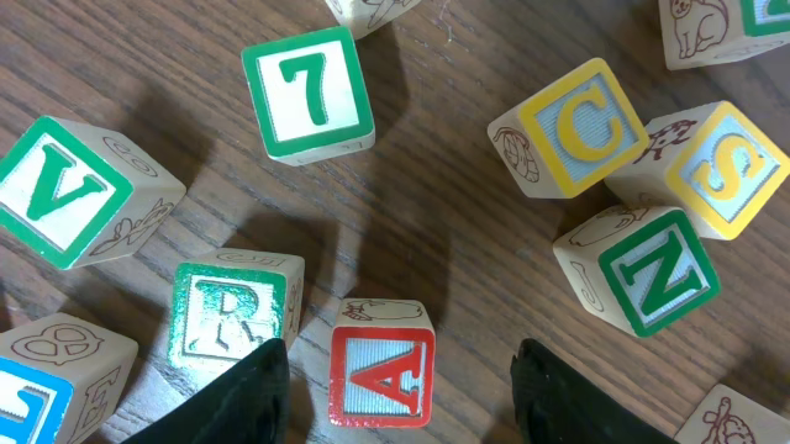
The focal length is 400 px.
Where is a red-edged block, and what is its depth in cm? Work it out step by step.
Pixel: (383, 338)
Edge pixels: (331, 362), (434, 366)
Size in pixels = sqrt((434 - 331)**2 + (366 - 362)**2) = 103 px
Physical size ~ 2.9 cm
Depth = focal length * physical size / size in pixels = 400 * 2.9 / 103 = 11.3 cm
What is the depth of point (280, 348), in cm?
9.1
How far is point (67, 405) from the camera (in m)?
0.108
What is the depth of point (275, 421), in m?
0.089
